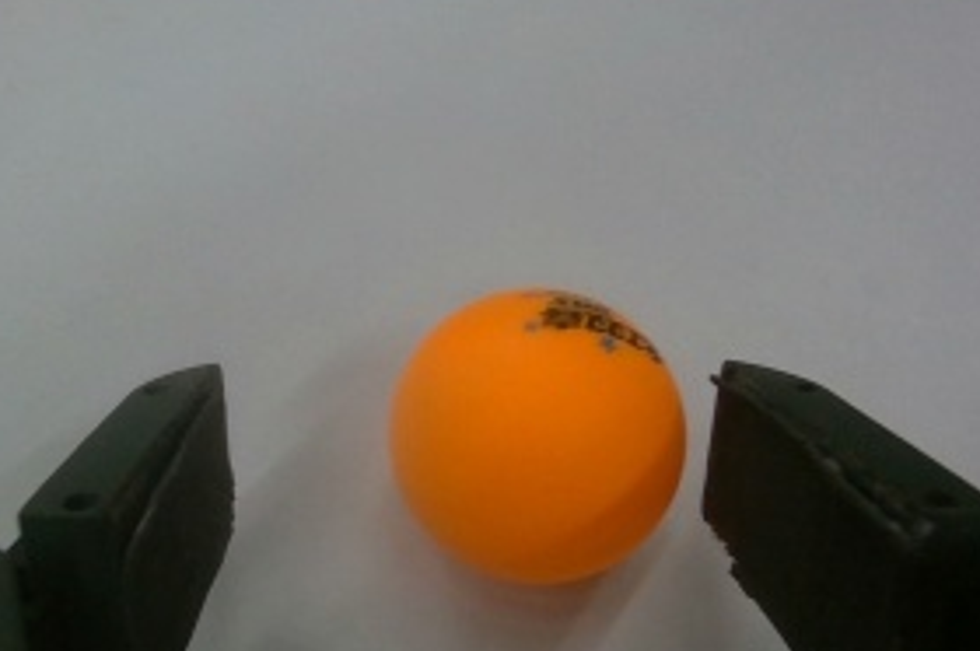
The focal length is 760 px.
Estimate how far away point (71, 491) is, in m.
0.07
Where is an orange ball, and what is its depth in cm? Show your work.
Pixel: (537, 411)
Edge pixels: (434, 331), (642, 539)
Size in pixels = √((642 - 434)² + (539 - 331)²) = 294 px
True size ≈ 3.7 cm
Distance = focal length · true size / size in pixels = 760 · 3.7 / 294 = 9.6 cm
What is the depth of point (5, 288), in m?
0.14
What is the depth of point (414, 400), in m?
0.10
